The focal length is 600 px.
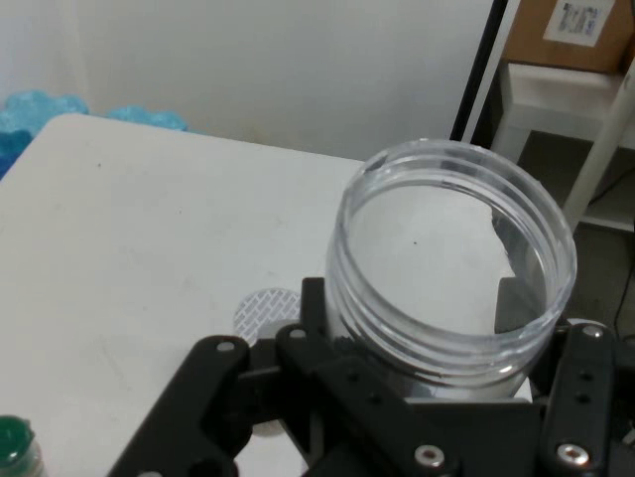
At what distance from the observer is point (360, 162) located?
79.0cm

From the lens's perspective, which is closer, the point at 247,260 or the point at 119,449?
the point at 119,449

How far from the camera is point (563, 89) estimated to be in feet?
3.83

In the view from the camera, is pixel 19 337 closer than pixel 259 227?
Yes

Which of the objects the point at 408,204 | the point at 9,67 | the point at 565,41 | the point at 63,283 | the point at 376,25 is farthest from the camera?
the point at 565,41

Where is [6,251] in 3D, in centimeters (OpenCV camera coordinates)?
(-31.9, 1.4, 62.0)

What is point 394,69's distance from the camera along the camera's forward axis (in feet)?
3.66

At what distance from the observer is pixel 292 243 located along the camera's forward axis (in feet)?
2.20

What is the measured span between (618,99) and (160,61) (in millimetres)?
821

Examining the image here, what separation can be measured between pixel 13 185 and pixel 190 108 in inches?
22.18

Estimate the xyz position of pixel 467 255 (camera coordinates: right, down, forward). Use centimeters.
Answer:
(4.6, 0.6, 18.7)

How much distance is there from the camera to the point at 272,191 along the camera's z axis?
28.80 inches

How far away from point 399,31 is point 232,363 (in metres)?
1.02

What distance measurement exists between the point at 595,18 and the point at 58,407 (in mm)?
1141

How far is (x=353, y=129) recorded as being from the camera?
3.978 ft

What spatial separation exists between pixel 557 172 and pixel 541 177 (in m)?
0.05

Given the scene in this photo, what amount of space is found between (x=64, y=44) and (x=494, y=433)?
1.17 meters

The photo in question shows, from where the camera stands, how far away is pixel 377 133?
1216 millimetres

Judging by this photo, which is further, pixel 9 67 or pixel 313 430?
pixel 9 67

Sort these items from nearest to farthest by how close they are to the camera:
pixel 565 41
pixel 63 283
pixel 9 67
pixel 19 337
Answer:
pixel 19 337
pixel 63 283
pixel 9 67
pixel 565 41

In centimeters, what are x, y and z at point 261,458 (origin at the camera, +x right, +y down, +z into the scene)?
(-4.6, 18.0, 49.2)

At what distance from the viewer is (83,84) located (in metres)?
1.18

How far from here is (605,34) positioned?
1.18 meters
